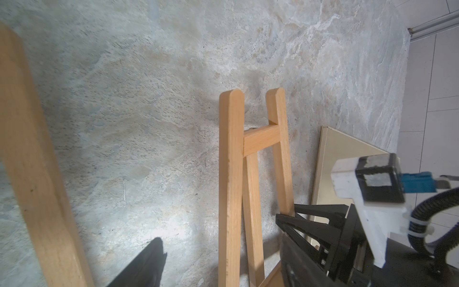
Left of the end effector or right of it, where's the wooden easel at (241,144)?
My answer: right.
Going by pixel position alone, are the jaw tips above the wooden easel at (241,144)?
No.
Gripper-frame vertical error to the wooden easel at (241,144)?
It's 31 mm up in the gripper's frame.
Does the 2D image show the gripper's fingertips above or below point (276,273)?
In the 2D image, the gripper's fingertips are above point (276,273).
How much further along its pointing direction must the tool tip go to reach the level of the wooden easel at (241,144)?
61 mm forward.
